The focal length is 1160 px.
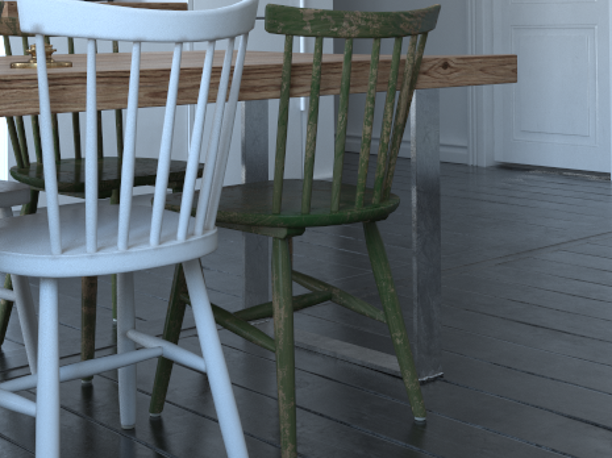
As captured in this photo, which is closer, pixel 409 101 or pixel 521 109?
pixel 409 101

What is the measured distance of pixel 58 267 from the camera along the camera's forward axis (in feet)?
5.93

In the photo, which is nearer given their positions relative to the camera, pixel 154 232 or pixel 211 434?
pixel 154 232

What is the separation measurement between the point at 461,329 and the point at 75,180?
3.55 feet

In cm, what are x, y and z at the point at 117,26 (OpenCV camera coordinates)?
(-28, -30, 170)

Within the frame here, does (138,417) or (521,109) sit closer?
(138,417)

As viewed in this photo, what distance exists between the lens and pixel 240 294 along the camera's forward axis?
3.50 metres

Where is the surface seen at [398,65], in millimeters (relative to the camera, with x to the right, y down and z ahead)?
(175, -308, 2185)

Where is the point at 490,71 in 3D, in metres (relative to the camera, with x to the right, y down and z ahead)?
(0.40, -0.33, 2.47)

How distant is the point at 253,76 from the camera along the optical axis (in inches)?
80.1

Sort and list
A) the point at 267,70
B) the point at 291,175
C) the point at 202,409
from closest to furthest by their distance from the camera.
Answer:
the point at 267,70
the point at 202,409
the point at 291,175

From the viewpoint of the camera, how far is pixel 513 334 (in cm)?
303

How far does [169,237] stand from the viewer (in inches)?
76.4

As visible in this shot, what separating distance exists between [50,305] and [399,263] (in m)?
2.16

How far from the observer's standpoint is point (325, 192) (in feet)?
7.90

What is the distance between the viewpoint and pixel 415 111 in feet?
8.35

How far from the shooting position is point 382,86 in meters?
2.25

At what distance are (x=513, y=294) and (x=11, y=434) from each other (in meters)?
1.61

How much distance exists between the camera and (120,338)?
2.31 m

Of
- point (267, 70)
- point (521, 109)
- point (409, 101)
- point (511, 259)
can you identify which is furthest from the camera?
point (521, 109)

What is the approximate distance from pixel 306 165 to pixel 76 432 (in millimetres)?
712

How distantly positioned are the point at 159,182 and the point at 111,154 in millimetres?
2601

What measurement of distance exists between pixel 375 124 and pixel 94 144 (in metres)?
5.30
